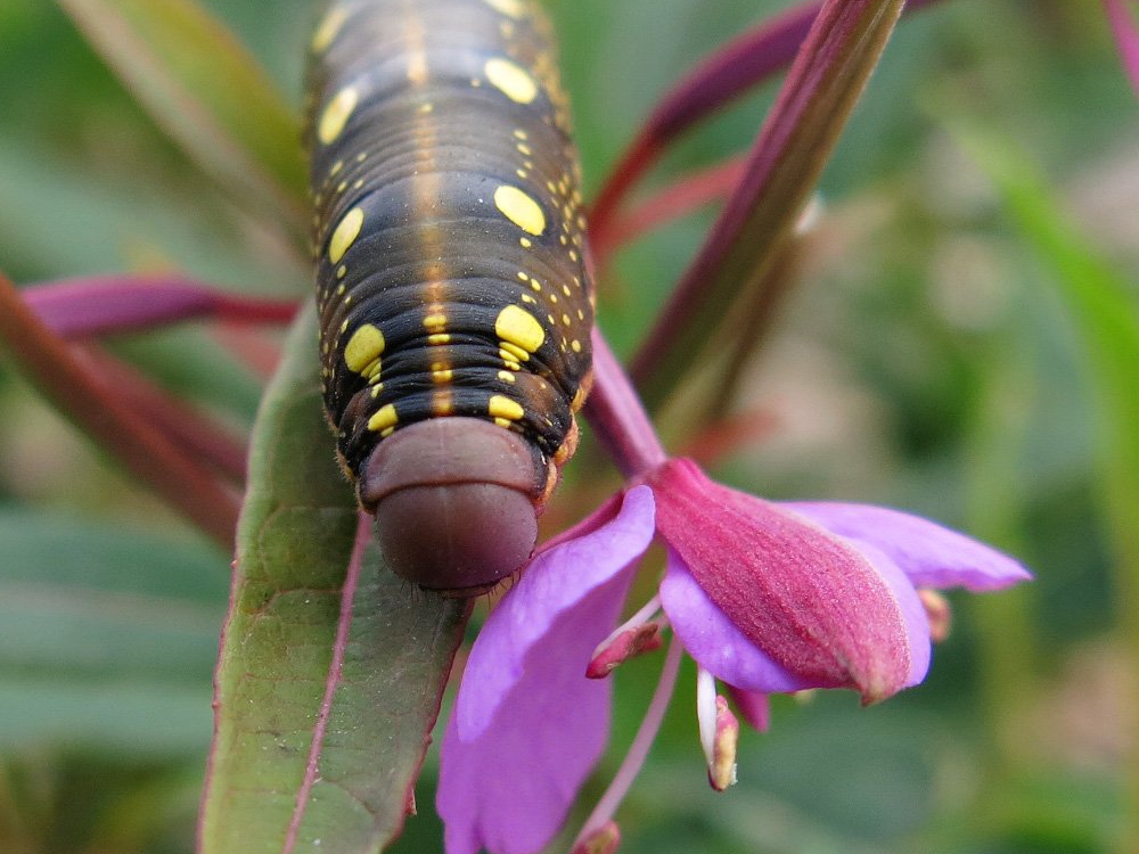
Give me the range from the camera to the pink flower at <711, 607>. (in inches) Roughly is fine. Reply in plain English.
In camera coordinates, the pink flower at <711, 607> has a depth of 3 inches.
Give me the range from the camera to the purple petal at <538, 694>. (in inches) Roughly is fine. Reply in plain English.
In camera coordinates, the purple petal at <538, 694> has a depth of 4 inches.
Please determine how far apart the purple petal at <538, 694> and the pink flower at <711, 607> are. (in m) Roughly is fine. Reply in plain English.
The purple petal at <538, 694> and the pink flower at <711, 607> sit about 0.01 metres from each other.
